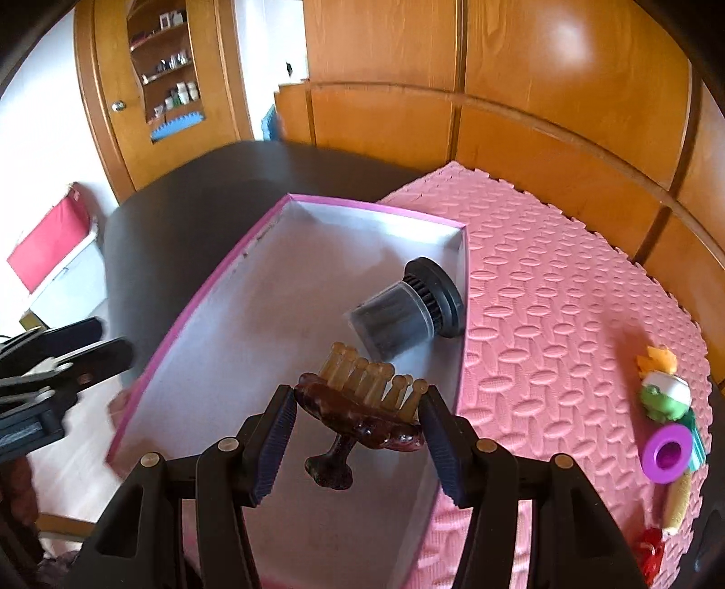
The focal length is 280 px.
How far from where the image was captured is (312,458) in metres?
0.119

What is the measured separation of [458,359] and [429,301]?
0.131 ft

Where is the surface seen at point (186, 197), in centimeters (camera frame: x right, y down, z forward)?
(-36.0, -25.3, 47.4)

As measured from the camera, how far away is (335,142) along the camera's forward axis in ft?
1.888

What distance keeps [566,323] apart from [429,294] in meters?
0.156

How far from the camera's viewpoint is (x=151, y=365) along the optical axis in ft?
0.494

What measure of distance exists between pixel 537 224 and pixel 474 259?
0.152 meters

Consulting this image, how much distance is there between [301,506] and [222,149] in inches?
37.59

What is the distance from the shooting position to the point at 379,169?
0.464 metres

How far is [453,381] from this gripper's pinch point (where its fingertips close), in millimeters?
63

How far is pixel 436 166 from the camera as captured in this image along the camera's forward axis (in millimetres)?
456

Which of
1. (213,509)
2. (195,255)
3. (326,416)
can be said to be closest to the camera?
(213,509)

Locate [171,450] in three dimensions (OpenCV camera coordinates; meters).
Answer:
(-0.124, 0.090, 0.141)

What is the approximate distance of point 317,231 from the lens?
0.271 meters

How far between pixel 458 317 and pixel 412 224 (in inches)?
4.99

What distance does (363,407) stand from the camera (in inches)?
4.32

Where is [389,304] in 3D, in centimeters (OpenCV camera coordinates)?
(2.0, -0.7, 16.7)

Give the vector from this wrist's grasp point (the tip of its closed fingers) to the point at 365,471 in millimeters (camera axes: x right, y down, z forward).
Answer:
(4, 52, 12)

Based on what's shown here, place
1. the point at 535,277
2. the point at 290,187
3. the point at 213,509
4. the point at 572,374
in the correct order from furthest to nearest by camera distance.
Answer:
the point at 290,187
the point at 535,277
the point at 572,374
the point at 213,509

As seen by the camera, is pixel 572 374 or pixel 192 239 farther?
pixel 192 239

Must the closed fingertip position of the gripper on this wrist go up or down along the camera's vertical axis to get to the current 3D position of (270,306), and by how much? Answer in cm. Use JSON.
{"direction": "up", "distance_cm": 4.4}

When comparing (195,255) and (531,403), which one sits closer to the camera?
(531,403)

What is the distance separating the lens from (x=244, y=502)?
0.197ft

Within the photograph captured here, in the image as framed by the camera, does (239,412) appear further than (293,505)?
Yes

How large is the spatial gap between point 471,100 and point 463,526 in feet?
1.729

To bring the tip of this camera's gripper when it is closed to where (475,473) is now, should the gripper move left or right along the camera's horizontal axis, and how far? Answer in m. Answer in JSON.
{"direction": "right", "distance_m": 0.034}

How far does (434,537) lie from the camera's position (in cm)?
11.7
